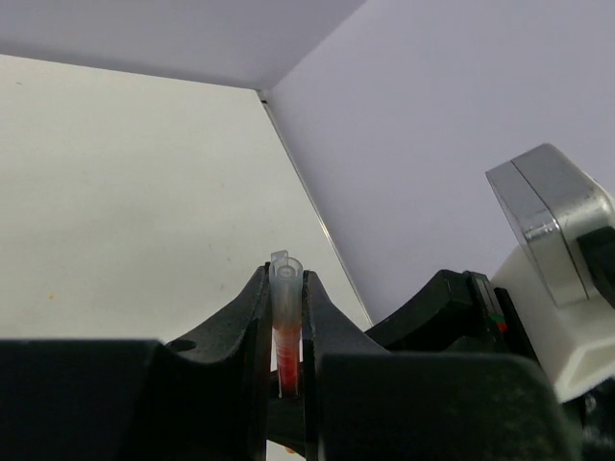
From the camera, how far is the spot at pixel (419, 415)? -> 1.2 inches
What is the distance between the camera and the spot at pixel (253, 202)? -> 26.1 inches
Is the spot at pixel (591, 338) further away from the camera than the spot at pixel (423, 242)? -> No
